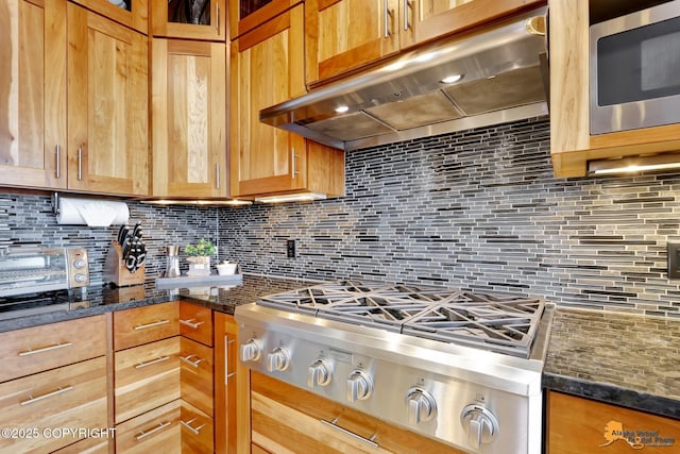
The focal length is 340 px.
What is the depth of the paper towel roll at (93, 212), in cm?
172.9
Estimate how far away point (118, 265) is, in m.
1.78
